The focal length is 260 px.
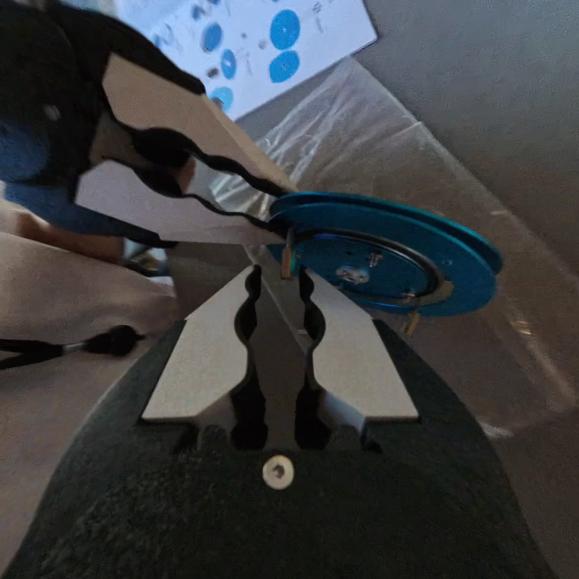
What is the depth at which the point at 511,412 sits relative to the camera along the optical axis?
6.37 inches

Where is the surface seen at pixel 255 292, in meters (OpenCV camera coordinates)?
(-0.016, 0.002, 0.121)

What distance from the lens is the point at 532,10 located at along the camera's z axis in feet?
0.638

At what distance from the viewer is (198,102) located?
0.115m

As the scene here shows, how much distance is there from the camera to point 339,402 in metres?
0.066

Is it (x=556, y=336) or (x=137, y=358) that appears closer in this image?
(x=556, y=336)

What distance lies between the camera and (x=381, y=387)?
0.070 m

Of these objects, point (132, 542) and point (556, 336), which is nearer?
point (132, 542)

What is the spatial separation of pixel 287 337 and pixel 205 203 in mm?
131

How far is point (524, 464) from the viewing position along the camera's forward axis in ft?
0.512

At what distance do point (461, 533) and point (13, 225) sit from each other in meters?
0.307

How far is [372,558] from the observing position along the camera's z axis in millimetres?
39

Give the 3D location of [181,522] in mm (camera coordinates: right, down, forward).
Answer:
(-18, 39, 42)

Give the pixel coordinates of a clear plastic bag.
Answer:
(358,129)

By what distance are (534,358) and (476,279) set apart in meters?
0.103

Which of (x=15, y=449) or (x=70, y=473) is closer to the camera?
(x=70, y=473)

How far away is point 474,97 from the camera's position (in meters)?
0.199

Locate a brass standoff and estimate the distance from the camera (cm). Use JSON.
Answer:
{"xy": [287, 261], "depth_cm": 12.2}

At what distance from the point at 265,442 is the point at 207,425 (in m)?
0.175
